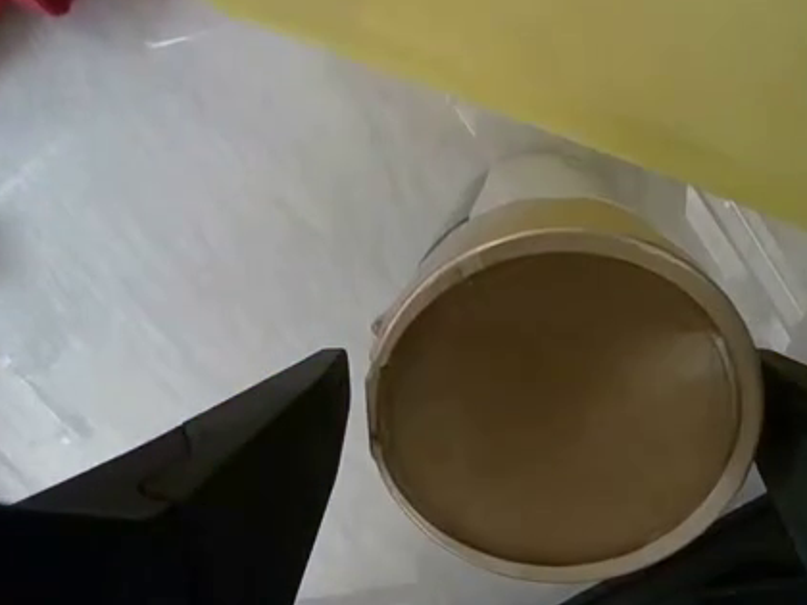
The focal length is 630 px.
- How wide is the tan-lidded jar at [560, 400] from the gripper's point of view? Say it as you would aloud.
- six centimetres
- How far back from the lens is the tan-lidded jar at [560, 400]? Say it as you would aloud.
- nine centimetres
